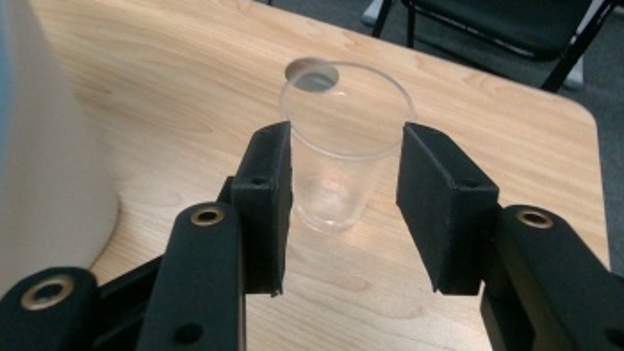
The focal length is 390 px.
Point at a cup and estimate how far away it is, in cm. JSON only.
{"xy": [336, 193], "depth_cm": 20.7}
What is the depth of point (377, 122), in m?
0.220
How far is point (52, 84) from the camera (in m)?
0.162
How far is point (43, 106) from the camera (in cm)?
15.7
